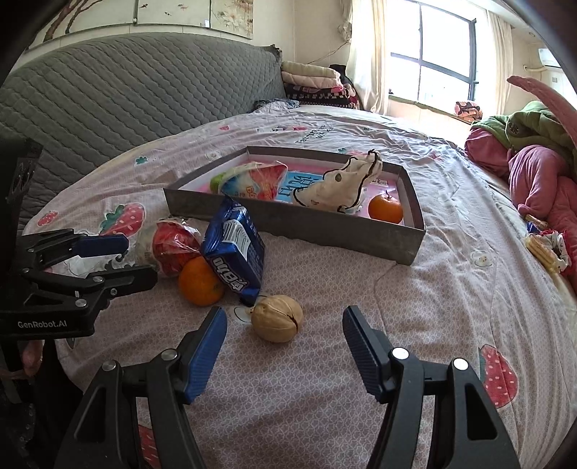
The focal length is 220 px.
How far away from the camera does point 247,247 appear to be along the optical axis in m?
0.162

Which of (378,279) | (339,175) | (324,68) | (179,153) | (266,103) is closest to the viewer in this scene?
(378,279)

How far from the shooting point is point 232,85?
993 millimetres

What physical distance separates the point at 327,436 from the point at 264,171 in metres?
0.233

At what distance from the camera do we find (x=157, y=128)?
0.679 metres

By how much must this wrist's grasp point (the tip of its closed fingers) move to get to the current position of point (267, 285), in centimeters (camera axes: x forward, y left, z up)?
(4.5, 1.6, 1.0)

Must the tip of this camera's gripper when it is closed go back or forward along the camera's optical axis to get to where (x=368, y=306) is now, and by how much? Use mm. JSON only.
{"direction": "forward", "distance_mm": 25}

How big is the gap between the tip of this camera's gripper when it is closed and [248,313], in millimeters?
42

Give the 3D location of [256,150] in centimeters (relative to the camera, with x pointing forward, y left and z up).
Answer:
(40.9, 5.9, 20.4)

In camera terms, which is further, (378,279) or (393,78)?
(393,78)

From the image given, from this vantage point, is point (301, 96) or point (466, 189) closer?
point (466, 189)

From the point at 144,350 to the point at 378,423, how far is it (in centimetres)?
15.9

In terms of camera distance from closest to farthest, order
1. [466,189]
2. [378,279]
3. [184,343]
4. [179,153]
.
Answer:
[184,343]
[378,279]
[466,189]
[179,153]

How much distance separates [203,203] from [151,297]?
12.0cm

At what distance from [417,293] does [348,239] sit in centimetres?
7.9

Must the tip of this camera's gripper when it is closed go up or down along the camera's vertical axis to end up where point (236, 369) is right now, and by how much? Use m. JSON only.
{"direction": "down", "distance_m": 0.035}

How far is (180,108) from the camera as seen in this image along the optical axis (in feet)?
2.448

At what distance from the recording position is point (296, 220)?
0.664 feet

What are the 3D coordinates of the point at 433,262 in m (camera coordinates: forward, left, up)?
(0.184, -0.145, -0.010)

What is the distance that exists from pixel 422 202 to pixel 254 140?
1.469 feet

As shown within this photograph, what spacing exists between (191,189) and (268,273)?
0.202 meters

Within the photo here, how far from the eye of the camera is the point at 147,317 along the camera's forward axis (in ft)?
0.477

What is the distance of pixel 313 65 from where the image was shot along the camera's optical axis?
142.2 centimetres

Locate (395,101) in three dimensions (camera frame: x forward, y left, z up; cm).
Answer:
(201.9, -135.2, 186.7)

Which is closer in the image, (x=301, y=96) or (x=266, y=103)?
(x=266, y=103)

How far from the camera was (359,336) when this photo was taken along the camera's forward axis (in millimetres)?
89

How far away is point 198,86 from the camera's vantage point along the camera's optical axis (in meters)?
0.793
